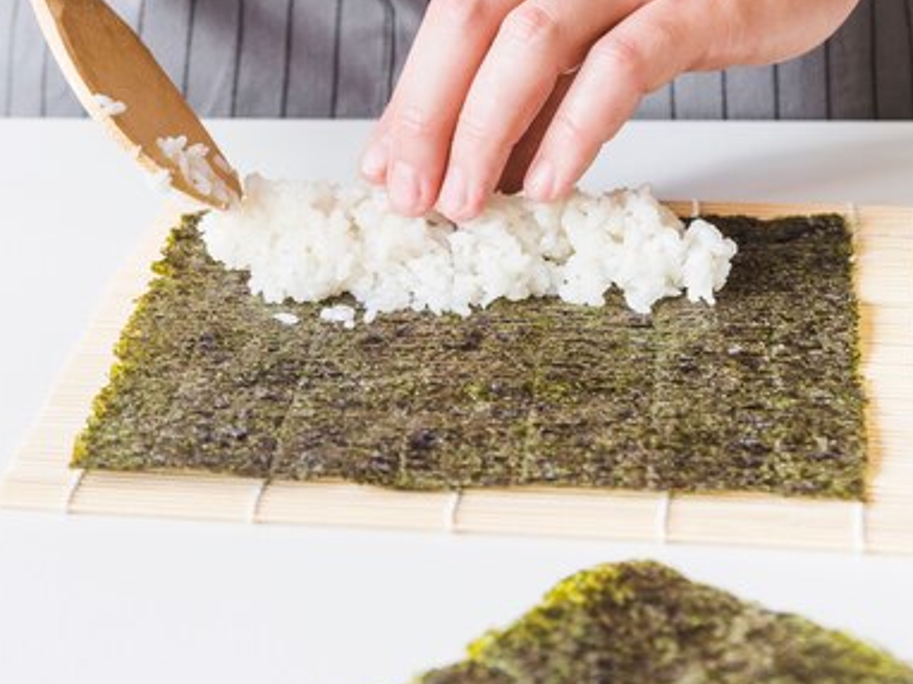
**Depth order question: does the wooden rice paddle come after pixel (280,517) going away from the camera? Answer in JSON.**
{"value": true}

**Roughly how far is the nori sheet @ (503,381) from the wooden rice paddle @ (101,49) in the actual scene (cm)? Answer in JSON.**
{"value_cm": 15.8}

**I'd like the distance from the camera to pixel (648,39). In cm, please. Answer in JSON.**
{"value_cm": 79.5}

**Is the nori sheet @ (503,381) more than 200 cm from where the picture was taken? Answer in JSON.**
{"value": false}

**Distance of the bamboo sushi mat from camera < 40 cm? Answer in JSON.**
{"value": false}

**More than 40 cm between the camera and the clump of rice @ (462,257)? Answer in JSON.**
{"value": true}

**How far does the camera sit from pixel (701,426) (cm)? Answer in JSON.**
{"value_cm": 72.5}

